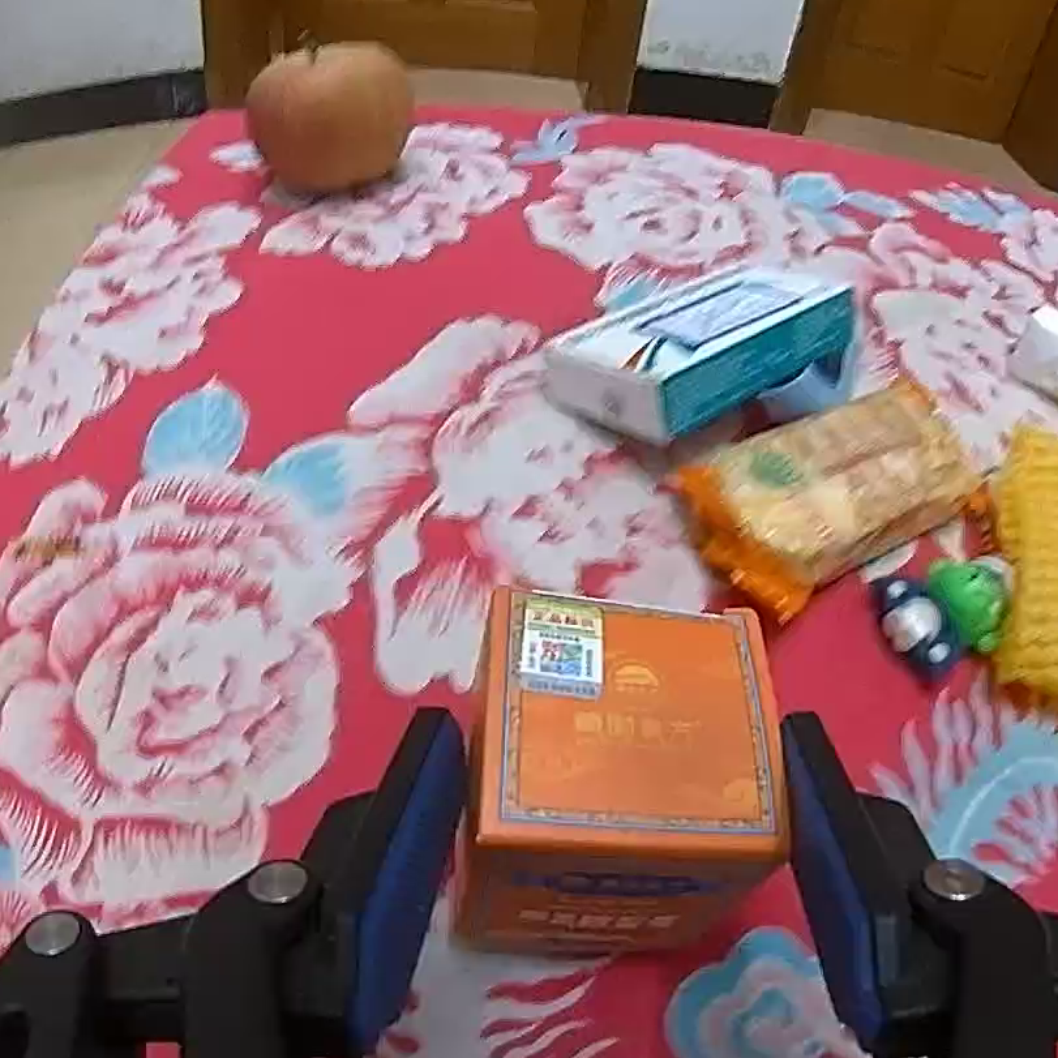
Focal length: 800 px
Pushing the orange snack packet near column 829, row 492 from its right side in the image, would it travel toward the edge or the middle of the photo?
the middle
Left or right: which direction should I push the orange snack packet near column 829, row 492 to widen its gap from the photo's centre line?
right
